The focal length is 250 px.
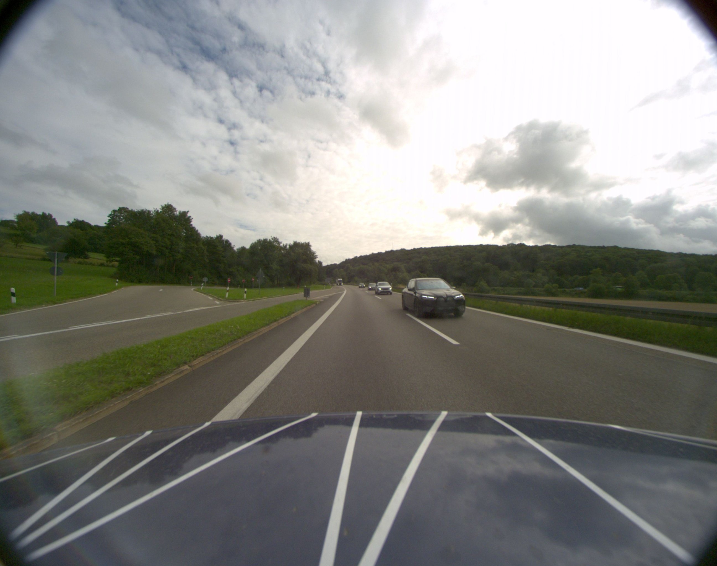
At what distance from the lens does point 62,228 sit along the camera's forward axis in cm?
7450

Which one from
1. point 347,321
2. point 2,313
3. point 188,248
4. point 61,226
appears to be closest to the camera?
point 347,321

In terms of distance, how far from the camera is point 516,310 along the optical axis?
10.7m

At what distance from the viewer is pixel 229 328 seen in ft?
26.6

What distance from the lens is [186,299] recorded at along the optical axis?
73.4 ft

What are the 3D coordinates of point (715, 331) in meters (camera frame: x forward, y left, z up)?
(4.97, -7.03, -0.91)

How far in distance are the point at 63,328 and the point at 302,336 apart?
9.39 meters

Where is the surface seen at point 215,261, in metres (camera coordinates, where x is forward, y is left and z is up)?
(79.08, 45.24, 7.49)

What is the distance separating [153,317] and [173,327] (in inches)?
148

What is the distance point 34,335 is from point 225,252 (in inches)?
3090

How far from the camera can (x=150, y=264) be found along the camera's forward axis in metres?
54.0

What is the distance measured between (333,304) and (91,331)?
13.3m

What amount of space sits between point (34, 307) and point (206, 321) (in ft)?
37.9

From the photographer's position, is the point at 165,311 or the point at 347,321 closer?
the point at 347,321

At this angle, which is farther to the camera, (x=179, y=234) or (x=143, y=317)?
(x=179, y=234)

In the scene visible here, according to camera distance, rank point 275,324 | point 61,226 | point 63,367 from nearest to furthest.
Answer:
1. point 63,367
2. point 275,324
3. point 61,226

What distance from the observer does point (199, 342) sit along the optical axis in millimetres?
6434

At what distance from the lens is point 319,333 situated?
8.59 meters

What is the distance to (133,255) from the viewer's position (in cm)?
4464

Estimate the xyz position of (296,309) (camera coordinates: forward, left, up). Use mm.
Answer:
(14114, 3523, -1298)

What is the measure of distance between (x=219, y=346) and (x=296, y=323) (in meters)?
4.42

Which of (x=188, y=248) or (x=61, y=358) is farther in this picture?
(x=188, y=248)

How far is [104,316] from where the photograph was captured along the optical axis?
41.3 feet
